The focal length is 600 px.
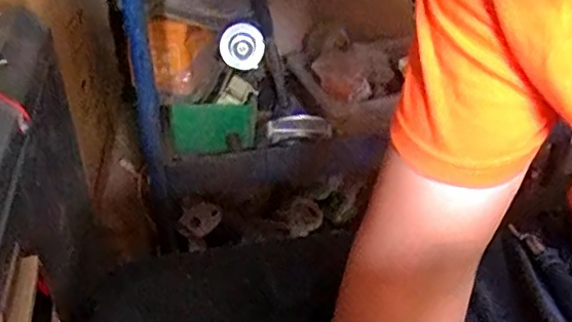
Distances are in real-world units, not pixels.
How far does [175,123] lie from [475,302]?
0.48m

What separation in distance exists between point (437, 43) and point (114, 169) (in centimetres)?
66.1

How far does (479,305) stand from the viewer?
394 millimetres

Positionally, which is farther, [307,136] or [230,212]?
[230,212]

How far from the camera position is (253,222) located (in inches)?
35.54

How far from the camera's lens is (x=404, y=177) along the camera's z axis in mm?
360

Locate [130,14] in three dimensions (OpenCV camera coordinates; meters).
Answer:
(-0.158, -0.149, 0.610)

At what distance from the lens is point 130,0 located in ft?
1.97

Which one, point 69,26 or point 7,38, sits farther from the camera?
point 69,26

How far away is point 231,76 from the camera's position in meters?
0.75

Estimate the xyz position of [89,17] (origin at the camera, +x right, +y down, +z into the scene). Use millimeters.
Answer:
(-236, -172, 720)

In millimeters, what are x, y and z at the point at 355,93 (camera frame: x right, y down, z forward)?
(89, -86, 771)

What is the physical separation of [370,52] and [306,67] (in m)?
0.09

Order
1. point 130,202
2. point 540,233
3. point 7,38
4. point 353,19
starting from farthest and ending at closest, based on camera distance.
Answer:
1. point 353,19
2. point 130,202
3. point 7,38
4. point 540,233

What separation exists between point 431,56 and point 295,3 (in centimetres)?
57.1

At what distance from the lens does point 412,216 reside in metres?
0.36

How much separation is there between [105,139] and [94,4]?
0.18 metres

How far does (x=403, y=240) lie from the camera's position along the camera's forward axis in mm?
367

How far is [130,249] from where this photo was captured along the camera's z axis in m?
0.81

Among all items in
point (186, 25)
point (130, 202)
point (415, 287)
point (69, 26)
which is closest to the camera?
point (415, 287)

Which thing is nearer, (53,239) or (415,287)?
(415,287)

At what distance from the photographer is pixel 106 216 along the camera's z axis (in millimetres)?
782

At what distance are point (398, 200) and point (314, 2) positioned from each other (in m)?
0.57
